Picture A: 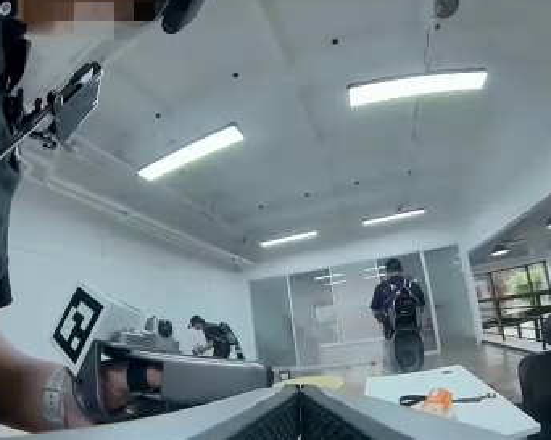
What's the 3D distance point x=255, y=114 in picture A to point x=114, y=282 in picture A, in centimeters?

289 centimeters.

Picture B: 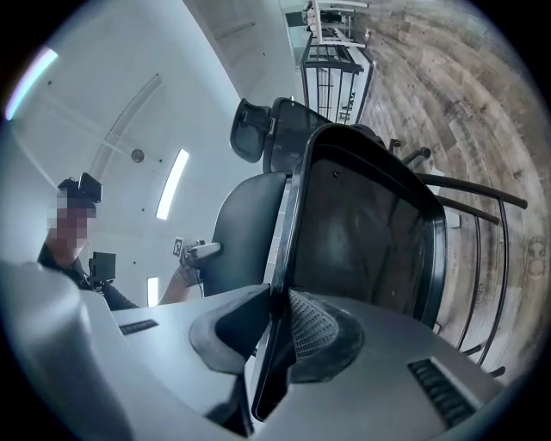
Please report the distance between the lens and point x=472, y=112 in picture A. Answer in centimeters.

277 centimeters.

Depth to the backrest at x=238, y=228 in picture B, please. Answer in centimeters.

30 centimeters.

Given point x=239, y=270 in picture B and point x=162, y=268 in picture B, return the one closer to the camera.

Point x=239, y=270 in picture B.

